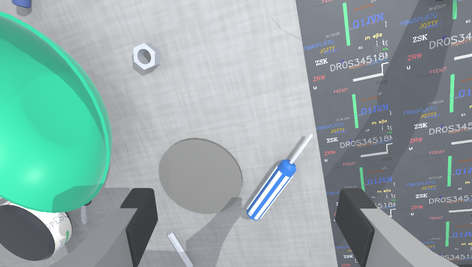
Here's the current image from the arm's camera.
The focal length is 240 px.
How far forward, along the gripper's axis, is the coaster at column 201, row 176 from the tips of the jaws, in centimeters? 11.6 cm.
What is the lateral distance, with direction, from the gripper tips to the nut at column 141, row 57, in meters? Left by 0.089 m.
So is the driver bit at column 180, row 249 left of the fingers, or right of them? Left.
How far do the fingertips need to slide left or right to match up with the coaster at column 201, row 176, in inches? Left by 1.6 in.
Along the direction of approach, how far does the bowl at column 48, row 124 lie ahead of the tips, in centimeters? 14.5 cm.
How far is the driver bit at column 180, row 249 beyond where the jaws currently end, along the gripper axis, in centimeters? 12.1 cm.
